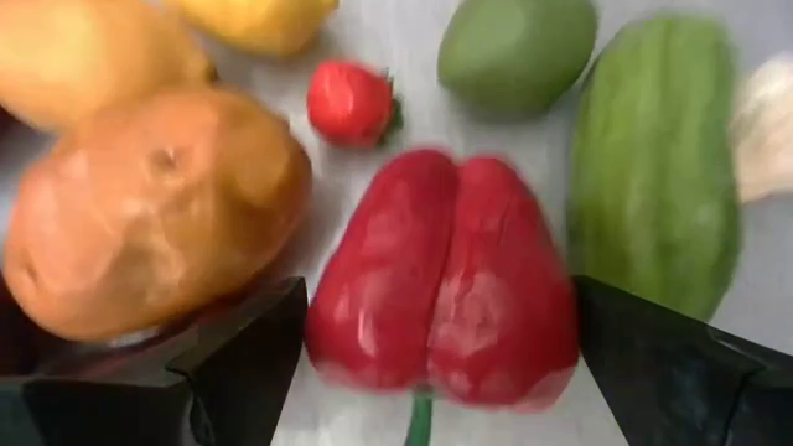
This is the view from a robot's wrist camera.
Suppose a cable pulls the tiny strawberry at x=351, y=102 and the red pepper at x=447, y=285 toward the lens at the same speed. Does the red pepper at x=447, y=285 arrive first?
1. yes
2. no
1.
Would choosing the long green squash be an error if the request was for whichever of the long green squash and the tiny strawberry at x=351, y=102 is further right in the image?
1. yes
2. no
2.
On a slide of this picture viewed from its reverse side, which way from the long green squash is the red pepper at x=447, y=285, right or left?
1. left
2. right
2.
Scanning this photo from bottom to top, which do you reach first, the tiny strawberry at x=351, y=102 or the red pepper at x=447, y=285?
1. the tiny strawberry
2. the red pepper
2.
